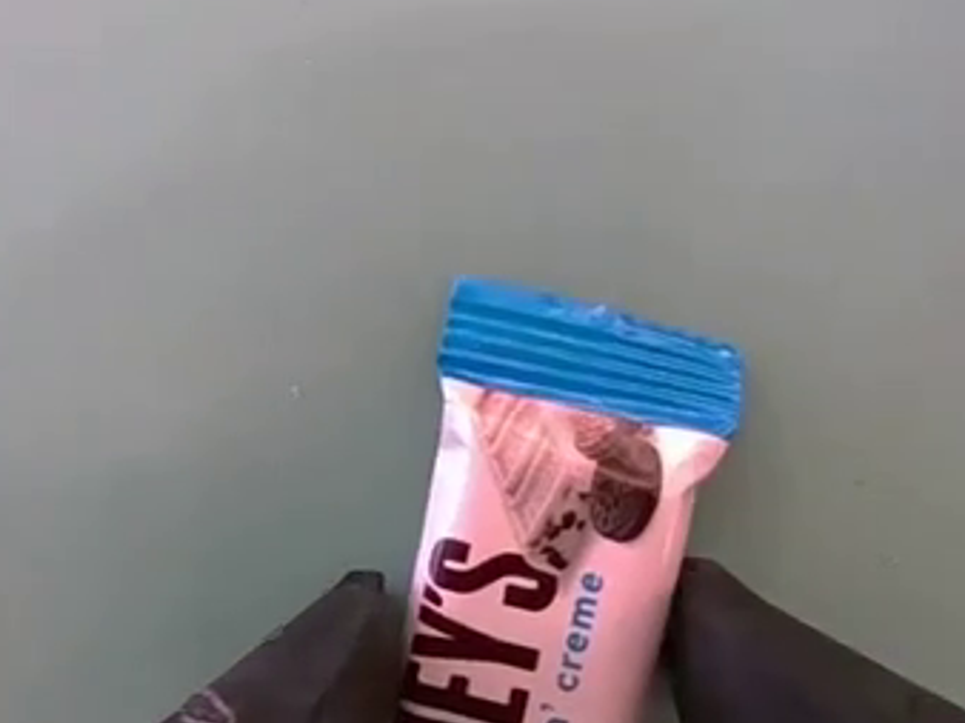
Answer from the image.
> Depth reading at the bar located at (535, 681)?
9.2 centimetres
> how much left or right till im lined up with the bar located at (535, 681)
Left 0.3 centimetres
